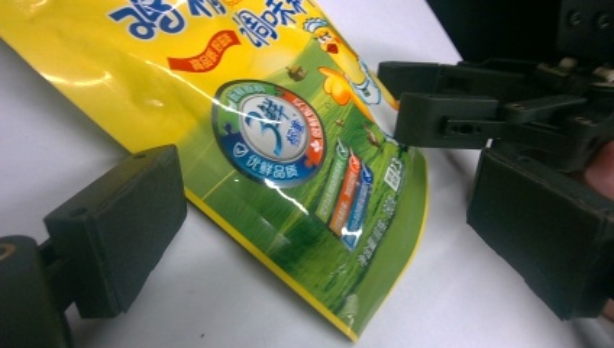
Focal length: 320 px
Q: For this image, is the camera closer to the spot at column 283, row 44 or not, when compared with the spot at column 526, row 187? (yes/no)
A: No.
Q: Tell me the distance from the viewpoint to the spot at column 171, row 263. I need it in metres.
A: 0.088 meters.
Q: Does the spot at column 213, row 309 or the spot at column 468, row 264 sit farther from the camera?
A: The spot at column 468, row 264.
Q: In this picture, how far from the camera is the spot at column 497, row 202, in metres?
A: 0.081 meters.
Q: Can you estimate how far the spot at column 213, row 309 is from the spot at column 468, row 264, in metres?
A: 0.159 meters.
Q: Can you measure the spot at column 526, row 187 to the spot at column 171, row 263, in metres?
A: 0.094 meters.
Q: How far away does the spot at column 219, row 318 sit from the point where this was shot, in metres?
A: 0.089 meters.
